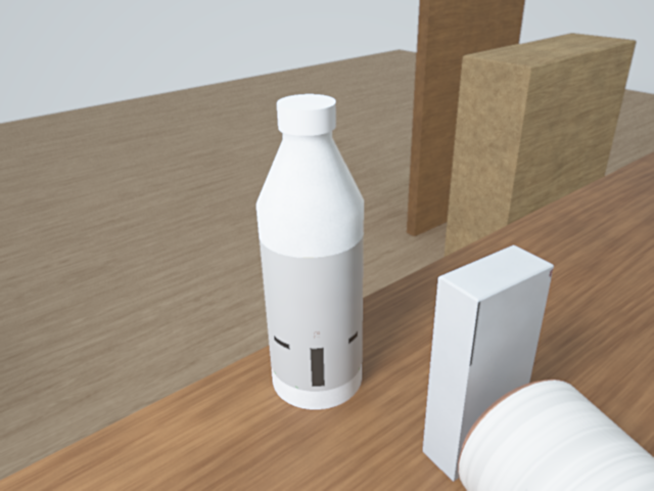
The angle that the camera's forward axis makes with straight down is 61 degrees.
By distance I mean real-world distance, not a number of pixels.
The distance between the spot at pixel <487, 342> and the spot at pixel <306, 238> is 10.4 centimeters.
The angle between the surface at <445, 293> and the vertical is 0 degrees.
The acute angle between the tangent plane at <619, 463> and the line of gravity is 88 degrees.
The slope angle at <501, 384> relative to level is 90 degrees.
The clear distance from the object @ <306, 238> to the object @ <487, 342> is 5.9 centimeters.
